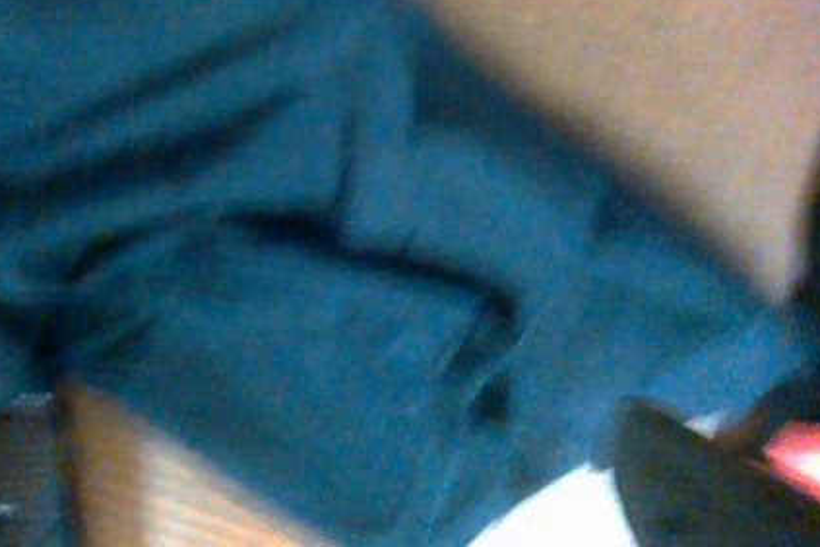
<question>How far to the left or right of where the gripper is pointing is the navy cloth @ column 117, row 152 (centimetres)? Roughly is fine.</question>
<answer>Left 9 centimetres.</answer>
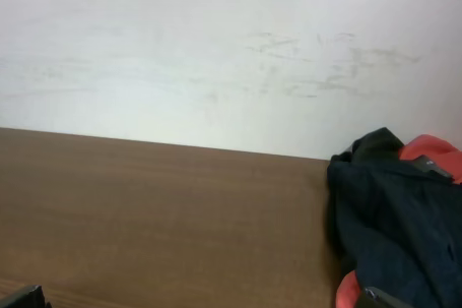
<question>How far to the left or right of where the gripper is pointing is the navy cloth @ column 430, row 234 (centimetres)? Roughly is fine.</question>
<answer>Right 23 centimetres.</answer>
